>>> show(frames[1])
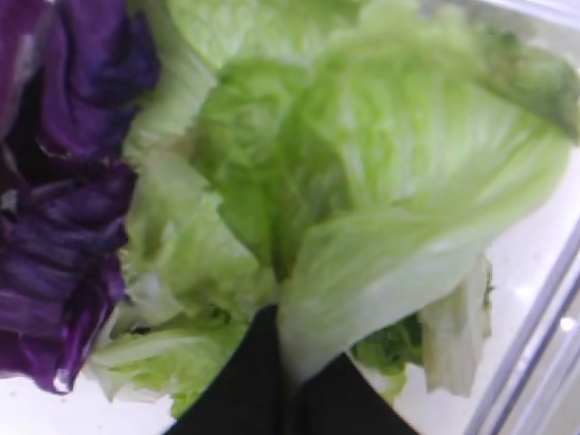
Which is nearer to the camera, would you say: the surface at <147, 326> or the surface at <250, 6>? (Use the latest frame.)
The surface at <250, 6>
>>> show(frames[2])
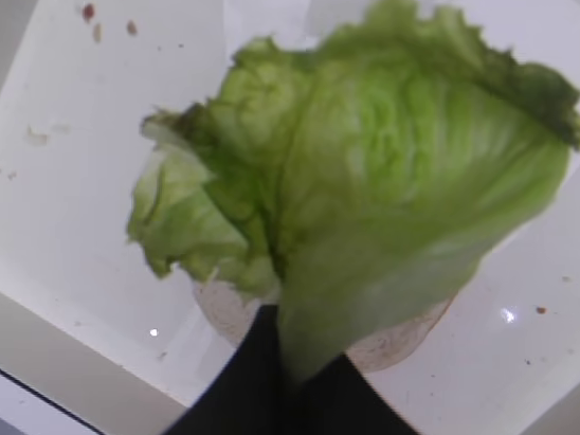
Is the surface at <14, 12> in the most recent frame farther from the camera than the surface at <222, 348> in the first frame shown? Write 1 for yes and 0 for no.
1
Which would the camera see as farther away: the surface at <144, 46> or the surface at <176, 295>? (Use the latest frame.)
The surface at <176, 295>
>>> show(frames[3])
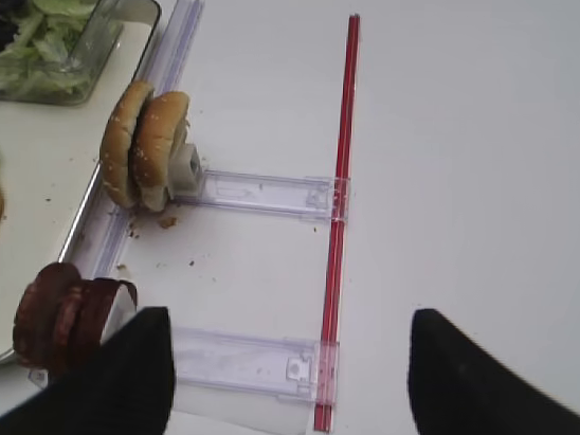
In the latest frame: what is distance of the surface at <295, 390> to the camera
0.328 m
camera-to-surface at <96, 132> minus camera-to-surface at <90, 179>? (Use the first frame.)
-0.021 m
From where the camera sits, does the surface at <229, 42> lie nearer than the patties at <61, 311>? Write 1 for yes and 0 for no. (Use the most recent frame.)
0
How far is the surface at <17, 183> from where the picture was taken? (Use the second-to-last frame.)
0.198 m
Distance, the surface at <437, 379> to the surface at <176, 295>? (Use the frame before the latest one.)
0.106 m
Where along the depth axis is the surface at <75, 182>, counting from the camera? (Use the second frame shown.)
0.194 m
